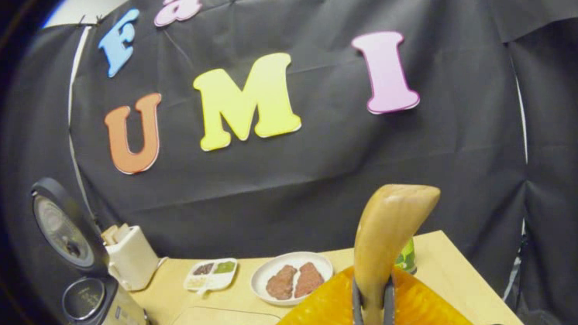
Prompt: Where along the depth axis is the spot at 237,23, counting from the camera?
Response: 783 mm.

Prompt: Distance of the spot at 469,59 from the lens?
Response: 591 mm.

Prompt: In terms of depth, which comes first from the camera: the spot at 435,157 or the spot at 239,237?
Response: The spot at 435,157.

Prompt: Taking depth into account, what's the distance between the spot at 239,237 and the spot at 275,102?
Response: 544 mm.

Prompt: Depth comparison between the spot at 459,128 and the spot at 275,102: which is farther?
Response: The spot at 275,102.

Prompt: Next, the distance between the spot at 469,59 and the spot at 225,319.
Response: 1084 mm.

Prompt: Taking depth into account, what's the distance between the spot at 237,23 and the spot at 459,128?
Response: 895 mm.

